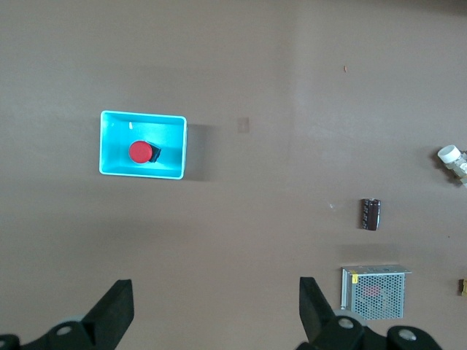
Ignore everything else; how wide is the red cap at (x=140, y=149)?
Options: 38 mm | 81 mm
38 mm
